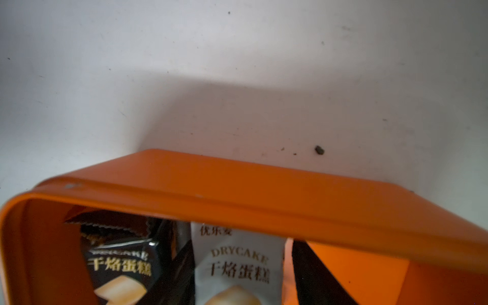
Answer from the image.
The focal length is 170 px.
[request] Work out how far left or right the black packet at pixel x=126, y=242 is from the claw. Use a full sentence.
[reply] Seen from the wrist camera, the black packet at pixel x=126, y=242 is offset from the fingertips by 0.056 metres left.
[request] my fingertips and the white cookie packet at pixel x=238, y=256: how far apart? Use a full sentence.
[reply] Measured from the fingertips, the white cookie packet at pixel x=238, y=256 is 0.024 metres away.
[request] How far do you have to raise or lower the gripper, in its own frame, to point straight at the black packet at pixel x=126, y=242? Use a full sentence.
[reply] The gripper's vertical error to the black packet at pixel x=126, y=242, expressed in its own frame, is 0.017 metres up.
